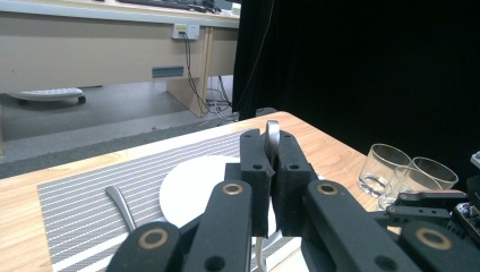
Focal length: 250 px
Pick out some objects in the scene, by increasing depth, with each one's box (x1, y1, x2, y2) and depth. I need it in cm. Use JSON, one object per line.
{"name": "office desk", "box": [0, 112, 376, 271], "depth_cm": 29.9}
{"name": "striped gray placemat", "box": [37, 133, 241, 271], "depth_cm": 32.4}
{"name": "white plate", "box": [160, 155, 276, 235], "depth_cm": 40.0}
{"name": "clear drinking glass", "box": [410, 156, 458, 189], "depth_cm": 42.6}
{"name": "clear drinking glass", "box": [358, 143, 411, 197], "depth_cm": 45.1}
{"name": "black curtain", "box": [233, 0, 480, 189], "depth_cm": 109.8}
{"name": "office desk", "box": [0, 0, 239, 116], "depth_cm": 111.1}
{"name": "white power outlet", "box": [172, 24, 188, 39], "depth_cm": 144.3}
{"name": "white power outlet", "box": [187, 25, 200, 40], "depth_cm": 151.3}
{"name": "white office chair base", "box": [8, 88, 86, 104], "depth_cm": 161.3}

